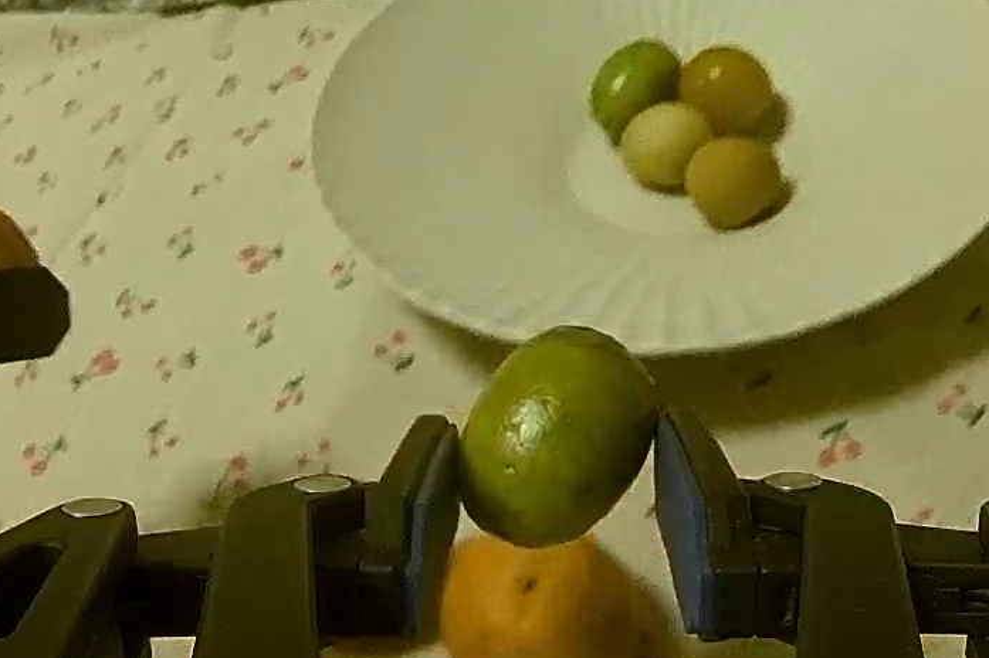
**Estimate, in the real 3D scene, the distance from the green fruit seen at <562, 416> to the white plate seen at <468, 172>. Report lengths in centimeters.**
Somewhere around 19.5 centimeters.

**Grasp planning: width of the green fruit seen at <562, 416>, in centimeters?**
2.2 centimeters

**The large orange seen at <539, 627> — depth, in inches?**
It's about 7.6 inches away.

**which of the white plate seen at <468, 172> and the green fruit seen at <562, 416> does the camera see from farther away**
The white plate is more distant.

